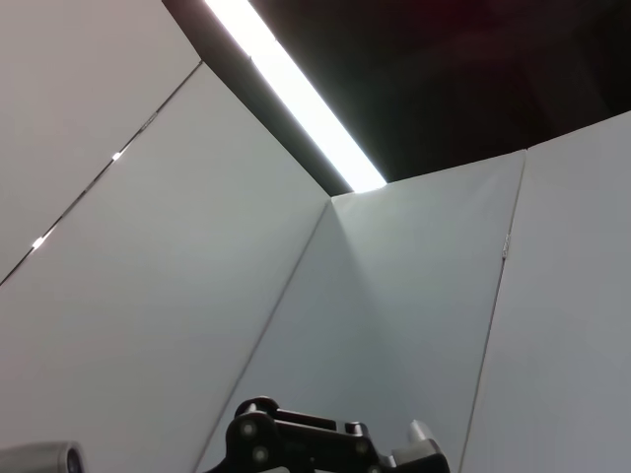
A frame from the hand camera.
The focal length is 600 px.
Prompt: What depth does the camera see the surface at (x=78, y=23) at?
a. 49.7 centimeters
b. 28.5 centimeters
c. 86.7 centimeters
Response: c

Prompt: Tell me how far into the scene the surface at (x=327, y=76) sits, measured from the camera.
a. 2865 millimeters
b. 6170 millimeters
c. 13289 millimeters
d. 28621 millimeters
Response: a

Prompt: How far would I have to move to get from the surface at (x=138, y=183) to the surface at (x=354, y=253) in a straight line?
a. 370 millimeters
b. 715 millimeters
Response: a

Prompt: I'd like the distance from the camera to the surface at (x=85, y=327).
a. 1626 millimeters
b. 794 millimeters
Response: b

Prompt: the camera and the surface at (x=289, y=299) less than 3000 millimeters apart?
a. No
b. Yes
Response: b

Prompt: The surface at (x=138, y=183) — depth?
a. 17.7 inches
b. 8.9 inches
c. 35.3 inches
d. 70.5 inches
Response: c

